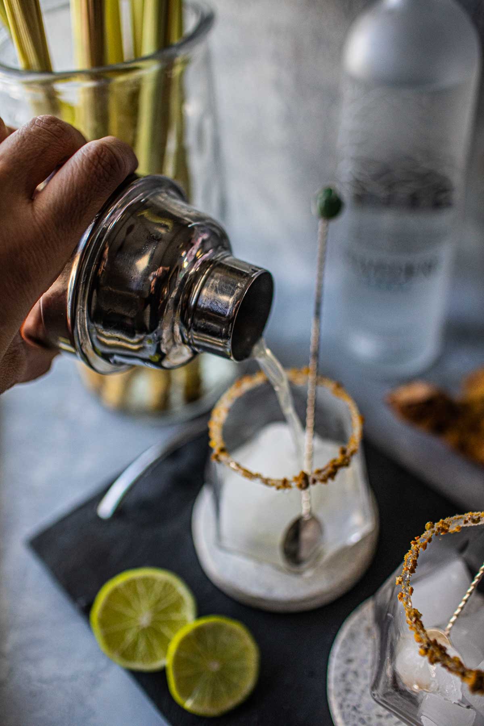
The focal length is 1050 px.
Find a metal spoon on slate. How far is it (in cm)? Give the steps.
Pixel: (308, 523)
Edges: (299, 567), (328, 186)
Span in pixels = sqrt((328 - 299)**2 + (567 - 186)**2) = 382 px
True span ~ 19.0 cm
Distance = focal length * true span / span in pixels = 1050 * 19.0 / 382 = 52.2 cm
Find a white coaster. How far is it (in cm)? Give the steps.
Pixel: (271, 577)
Edges: (197, 552), (353, 584)
Span in pixels = sqrt((353 - 197)**2 + (584 - 552)**2) = 159 px
True span ~ 8.2 cm
Distance = focal length * true span / span in pixels = 1050 * 8.2 / 159 = 54.2 cm
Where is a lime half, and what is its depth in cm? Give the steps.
Pixel: (140, 616)
Edges: (109, 656), (175, 574)
Span in pixels = sqrt((175 - 109)**2 + (656 - 574)**2) = 105 px
True span ~ 5.3 cm
Distance = focal length * true span / span in pixels = 1050 * 5.3 / 105 = 53.0 cm
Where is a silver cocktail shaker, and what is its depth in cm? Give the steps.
Pixel: (152, 286)
Edges: (41, 297), (270, 276)
Span in pixels = sqrt((270 - 41)**2 + (297 - 276)**2) = 230 px
True span ~ 9.8 cm
Distance = focal length * true span / span in pixels = 1050 * 9.8 / 230 = 44.7 cm
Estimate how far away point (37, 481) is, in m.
0.63
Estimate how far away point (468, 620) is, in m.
0.48
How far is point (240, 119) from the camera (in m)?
0.71
